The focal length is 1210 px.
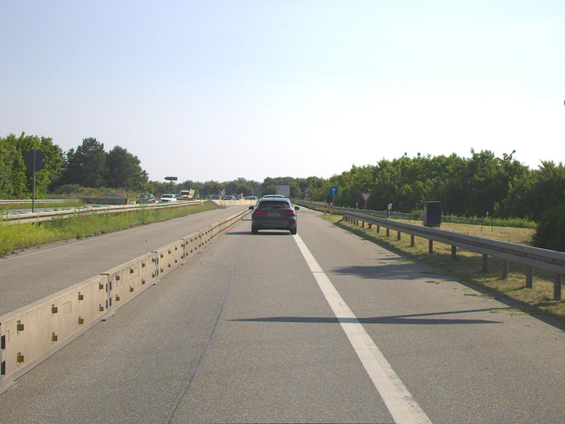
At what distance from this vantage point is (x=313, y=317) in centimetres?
1571

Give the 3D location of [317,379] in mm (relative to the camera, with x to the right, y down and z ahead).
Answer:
(303, 1428, 10382)

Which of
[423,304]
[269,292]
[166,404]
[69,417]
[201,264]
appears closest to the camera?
[69,417]

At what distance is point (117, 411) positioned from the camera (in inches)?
343

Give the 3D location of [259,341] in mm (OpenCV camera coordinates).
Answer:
(-250, 1371, 12888)

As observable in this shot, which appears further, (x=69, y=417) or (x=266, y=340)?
(x=266, y=340)

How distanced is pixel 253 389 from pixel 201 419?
53.4 inches

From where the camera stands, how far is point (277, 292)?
1959 cm

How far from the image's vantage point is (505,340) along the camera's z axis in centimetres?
1336

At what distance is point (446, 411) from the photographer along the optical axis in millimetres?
8891

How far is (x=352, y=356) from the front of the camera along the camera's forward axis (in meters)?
11.9

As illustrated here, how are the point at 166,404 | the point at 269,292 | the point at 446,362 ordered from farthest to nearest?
the point at 269,292 > the point at 446,362 > the point at 166,404

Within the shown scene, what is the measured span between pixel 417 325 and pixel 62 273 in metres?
10.8

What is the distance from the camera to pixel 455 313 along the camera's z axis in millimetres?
16386

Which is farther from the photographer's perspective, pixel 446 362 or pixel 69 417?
pixel 446 362

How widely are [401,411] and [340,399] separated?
82cm

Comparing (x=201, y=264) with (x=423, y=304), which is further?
(x=201, y=264)

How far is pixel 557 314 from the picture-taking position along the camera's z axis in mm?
16039

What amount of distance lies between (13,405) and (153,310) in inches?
295

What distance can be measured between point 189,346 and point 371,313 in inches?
171

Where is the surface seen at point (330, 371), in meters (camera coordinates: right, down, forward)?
(0.43, 1.42, 10.80)

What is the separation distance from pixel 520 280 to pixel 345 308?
6.08 m

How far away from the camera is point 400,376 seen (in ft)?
34.7
